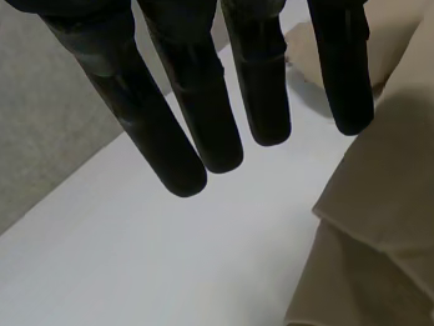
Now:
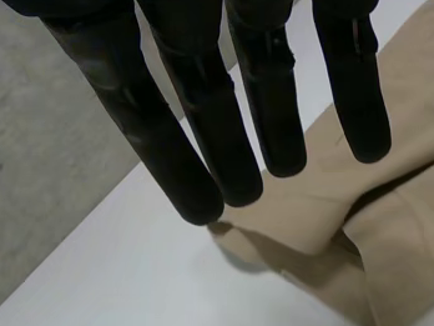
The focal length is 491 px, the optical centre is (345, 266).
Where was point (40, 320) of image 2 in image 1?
[90, 200]
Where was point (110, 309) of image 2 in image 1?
[151, 195]
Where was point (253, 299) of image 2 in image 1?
[285, 196]
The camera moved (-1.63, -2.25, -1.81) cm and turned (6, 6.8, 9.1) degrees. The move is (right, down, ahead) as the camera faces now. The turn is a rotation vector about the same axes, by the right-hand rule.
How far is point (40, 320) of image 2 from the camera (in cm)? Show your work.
In image 1: (90, 200)
Lens distortion: small
Corrected for the turn = (90, 200) rotated by (-6, -6.8, -9.1) degrees = (9, 297)
Disparity in x = 9 - 40 = -31 px
Pixels from centre = 9 - 345 = -336 px
Depth = (focal length · move right - pixels from centre · move ahead) / disparity = (491 · (-1.63) - (-336) · (-1.81)) / (-31) = (-800.33 - 608.16) / (-31) = -1408.49 / (-31) = 45.4 cm
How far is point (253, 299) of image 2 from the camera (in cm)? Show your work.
In image 1: (285, 196)
Lens distortion: small
Corrected for the turn = (285, 196) rotated by (-6, -6.8, -9.1) degrees = (219, 262)
Disparity in y = 262 - 299 = -37 px
Pixels from centre = 262 - 266 = -4 px
Depth = (focal length · move down - pixels from centre · move ahead) / disparity = (491 · (-2.25) - (-4) · (-1.81)) / (-37) = (-1104.75 - 7.24) / (-37) = -1111.99 / (-37) = 30.1 cm
